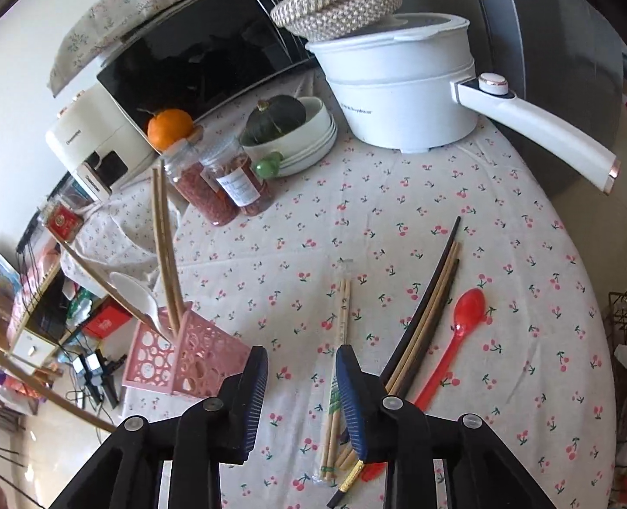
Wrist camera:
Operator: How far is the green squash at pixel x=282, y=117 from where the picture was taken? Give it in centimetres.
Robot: Close to 36.7 centimetres.
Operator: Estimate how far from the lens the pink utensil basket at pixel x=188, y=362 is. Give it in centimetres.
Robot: Around 17.9 centimetres.
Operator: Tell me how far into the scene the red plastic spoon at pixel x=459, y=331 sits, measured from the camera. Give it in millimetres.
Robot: Looks like 195 millimetres.
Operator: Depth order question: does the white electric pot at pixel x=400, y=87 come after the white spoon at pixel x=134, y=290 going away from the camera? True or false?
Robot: True
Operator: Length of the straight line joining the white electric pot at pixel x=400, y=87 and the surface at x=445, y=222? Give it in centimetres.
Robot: That's roughly 16.6 centimetres.
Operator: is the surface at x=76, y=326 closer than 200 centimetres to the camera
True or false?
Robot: True
